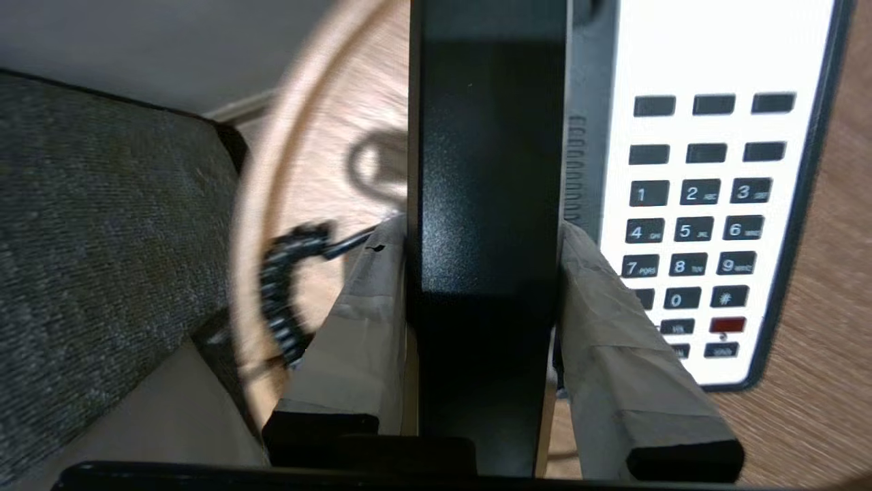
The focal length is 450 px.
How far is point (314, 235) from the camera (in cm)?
23.0
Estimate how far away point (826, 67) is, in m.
0.171
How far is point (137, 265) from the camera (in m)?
0.410
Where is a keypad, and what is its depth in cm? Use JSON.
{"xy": [700, 189], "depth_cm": 18.3}
